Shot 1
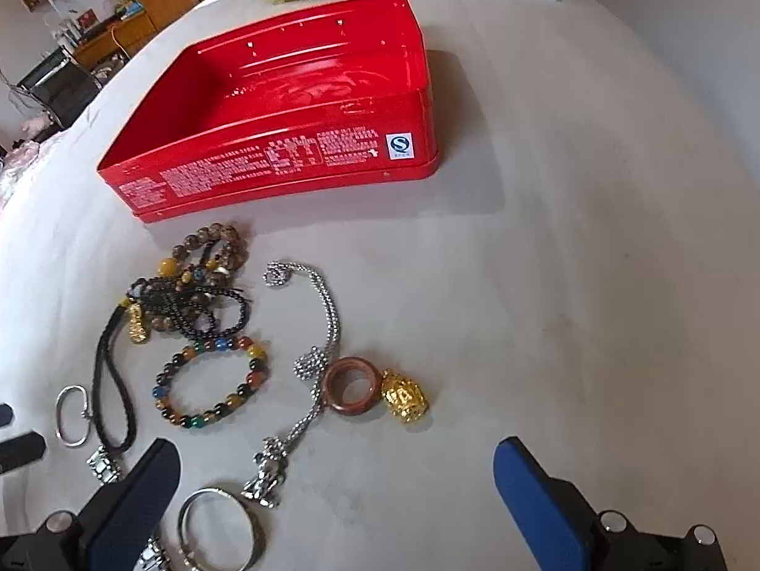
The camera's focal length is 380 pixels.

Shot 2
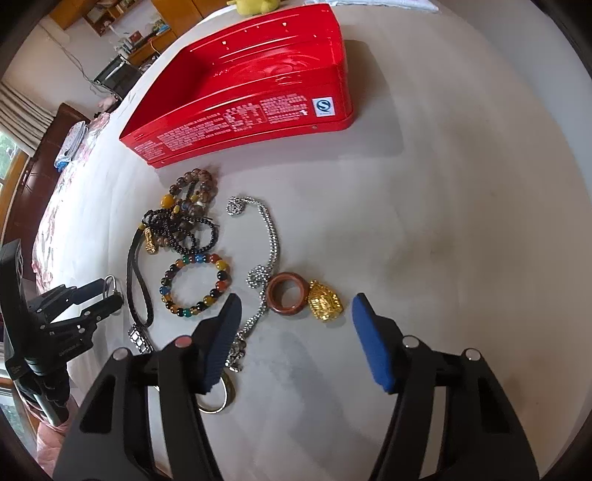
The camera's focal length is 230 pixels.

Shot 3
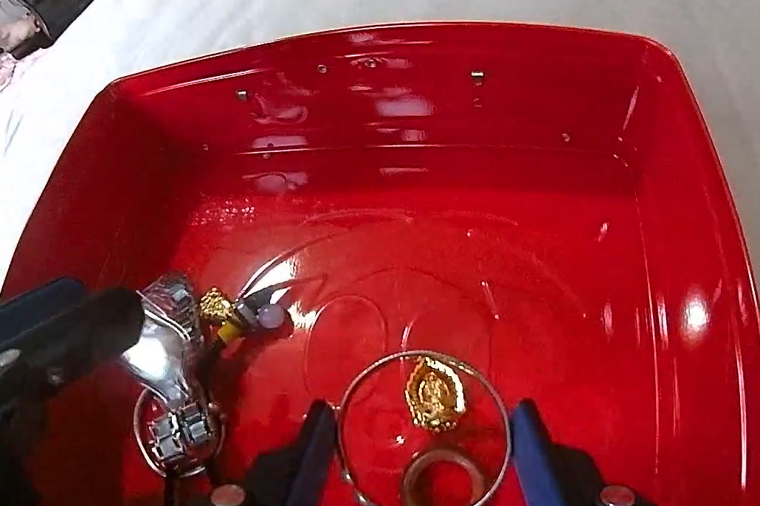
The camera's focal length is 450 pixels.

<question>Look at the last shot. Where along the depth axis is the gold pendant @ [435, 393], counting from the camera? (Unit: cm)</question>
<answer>I'd estimate 15.3 centimetres.</answer>
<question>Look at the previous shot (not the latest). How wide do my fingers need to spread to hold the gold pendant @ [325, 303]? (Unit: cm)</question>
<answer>I'd say 1.9 centimetres.</answer>
